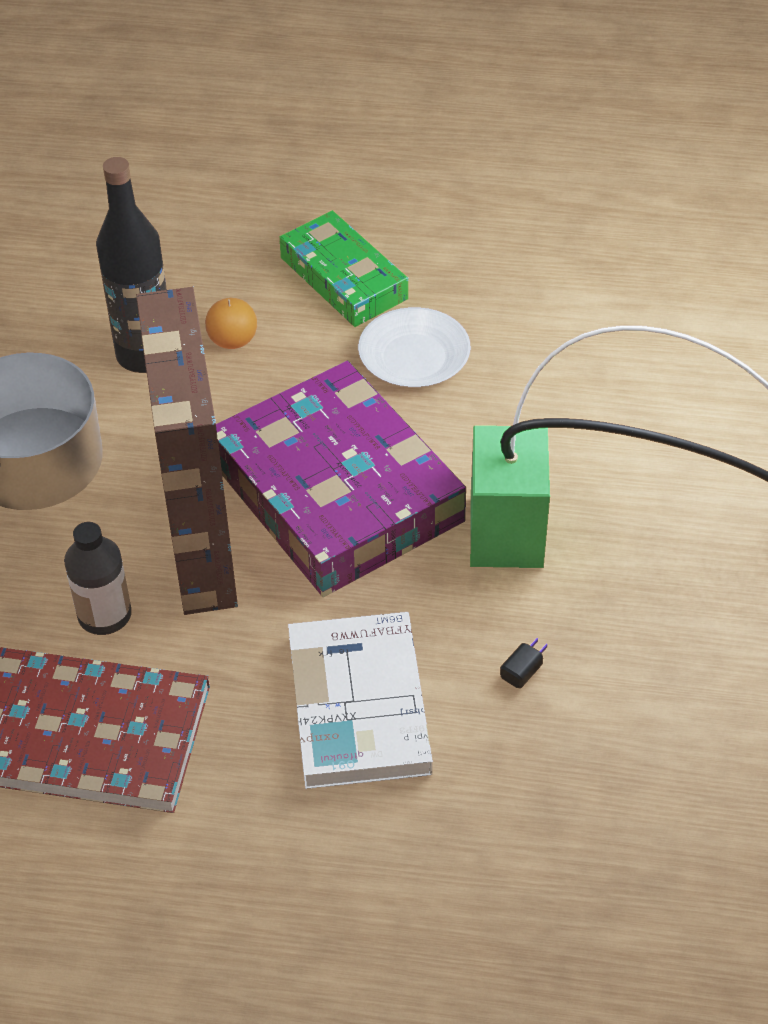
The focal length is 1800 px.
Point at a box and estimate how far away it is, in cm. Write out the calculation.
Position in the image: (338, 477)
Edges: (269, 531), (403, 420)
Size in pixels = √((403 - 269)² + (531 - 420)²) = 174 px
Physical size ≈ 20.8 cm
Distance = focal length × physical size / size in pixels = 1800 × 20.8 / 174 = 215.2 cm
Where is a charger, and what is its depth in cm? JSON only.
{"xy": [522, 664], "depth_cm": 195.1}
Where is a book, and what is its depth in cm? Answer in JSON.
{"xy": [97, 728], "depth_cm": 190.7}
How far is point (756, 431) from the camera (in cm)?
220.0
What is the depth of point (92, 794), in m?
1.868
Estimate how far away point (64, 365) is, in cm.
216.3
